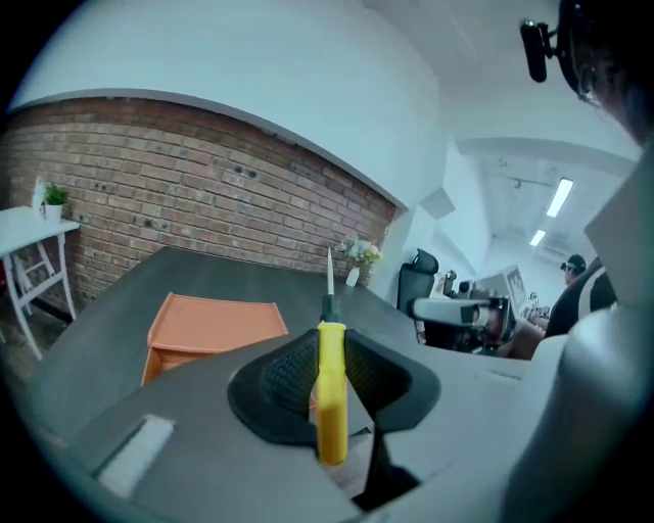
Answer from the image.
1. Work out how far the box at (213, 322) is from the screwdriver at (329, 383). Roughly is fine.
258 millimetres
2. Is it the box at (213, 322) or the screwdriver at (329, 383) that's closer to the camera?
the screwdriver
3. Need depth of point (368, 210) from the camera. Roughly is fine.
1039 millimetres
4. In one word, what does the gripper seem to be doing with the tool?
Holding
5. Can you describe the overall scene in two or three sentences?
A gripper with dark fingers holds a yellow-handled tool with a pointed metal tip above a dark grey tabletop, where an orange-brown container also sits. Behind it are a brick wall, a vase of flowers and a small white table with a potted plant. On the right, a person wearing a cap can be seen in a bright room with ceiling lights.
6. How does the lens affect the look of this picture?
The wide fisheye view curves straight lines and leaves the corners dark.
